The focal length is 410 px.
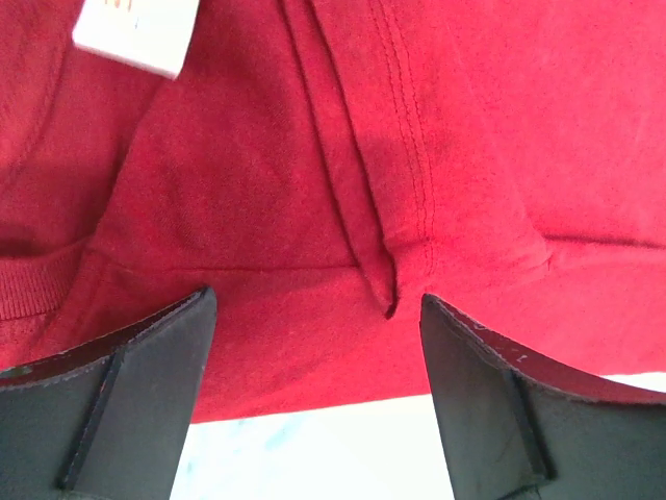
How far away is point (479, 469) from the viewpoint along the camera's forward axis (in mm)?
89

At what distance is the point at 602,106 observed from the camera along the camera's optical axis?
0.667ft

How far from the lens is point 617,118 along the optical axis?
8.29 inches

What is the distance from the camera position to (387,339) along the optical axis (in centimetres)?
19.4

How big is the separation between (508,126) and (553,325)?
0.127 m

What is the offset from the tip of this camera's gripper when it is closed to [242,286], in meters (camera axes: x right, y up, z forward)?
(-0.028, 0.005, 0.006)

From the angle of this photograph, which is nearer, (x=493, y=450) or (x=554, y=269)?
(x=493, y=450)

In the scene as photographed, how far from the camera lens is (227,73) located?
0.131 m

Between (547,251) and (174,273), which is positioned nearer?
(174,273)

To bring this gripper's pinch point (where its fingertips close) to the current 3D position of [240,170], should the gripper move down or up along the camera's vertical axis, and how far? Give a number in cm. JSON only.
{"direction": "up", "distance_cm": 4.6}

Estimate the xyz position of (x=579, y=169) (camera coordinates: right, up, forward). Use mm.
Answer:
(131, 44, 214)

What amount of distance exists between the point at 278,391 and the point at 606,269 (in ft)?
0.676

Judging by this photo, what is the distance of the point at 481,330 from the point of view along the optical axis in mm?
106

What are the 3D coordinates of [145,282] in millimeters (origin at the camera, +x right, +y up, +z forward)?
(-64, -10, 139)

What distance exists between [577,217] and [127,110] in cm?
22.4

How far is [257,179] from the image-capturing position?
5.64 inches

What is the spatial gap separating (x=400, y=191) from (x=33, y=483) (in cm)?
13.9

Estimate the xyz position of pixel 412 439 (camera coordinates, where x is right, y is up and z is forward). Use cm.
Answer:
(5.3, -12.3, 26.7)

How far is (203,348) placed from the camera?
0.452 feet

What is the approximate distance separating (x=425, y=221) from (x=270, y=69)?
86 millimetres

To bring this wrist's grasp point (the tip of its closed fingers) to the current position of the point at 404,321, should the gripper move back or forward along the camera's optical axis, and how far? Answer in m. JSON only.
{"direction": "forward", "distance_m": 0.044}

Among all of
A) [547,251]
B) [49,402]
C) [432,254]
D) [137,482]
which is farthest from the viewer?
[547,251]

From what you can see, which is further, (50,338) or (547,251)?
(547,251)

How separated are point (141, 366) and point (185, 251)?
5.6 cm

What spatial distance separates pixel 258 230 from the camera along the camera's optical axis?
0.149 m

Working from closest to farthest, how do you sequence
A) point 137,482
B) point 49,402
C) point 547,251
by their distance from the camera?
1. point 49,402
2. point 137,482
3. point 547,251

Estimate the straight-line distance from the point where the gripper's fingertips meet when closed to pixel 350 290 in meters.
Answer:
0.029
